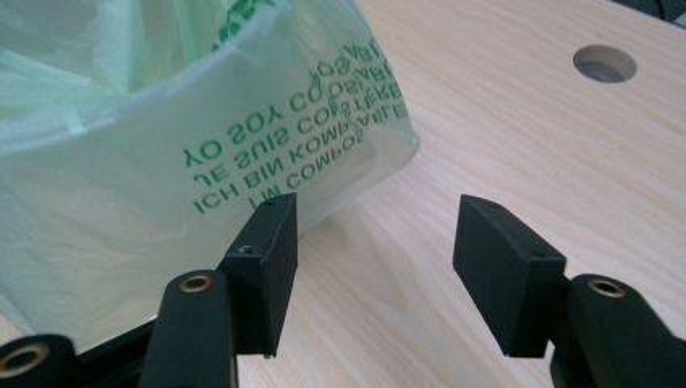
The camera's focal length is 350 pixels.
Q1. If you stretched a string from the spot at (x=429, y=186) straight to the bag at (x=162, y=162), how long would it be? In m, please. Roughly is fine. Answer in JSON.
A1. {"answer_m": 0.18}

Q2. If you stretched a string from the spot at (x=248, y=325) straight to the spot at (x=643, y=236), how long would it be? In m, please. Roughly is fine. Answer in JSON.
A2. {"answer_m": 0.27}

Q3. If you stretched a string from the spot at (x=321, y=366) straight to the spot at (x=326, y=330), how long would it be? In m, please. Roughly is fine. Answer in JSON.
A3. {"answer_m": 0.02}

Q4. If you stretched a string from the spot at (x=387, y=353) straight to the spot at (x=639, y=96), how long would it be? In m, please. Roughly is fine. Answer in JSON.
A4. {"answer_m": 0.29}

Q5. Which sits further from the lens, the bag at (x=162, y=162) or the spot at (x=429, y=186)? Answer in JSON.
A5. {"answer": "spot at (x=429, y=186)"}

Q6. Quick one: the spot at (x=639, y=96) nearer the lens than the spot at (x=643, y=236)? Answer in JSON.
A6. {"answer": false}

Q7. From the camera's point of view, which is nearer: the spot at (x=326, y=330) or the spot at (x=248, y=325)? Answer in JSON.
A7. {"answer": "spot at (x=248, y=325)"}

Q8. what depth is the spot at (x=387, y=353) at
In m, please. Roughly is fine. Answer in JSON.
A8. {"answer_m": 0.21}

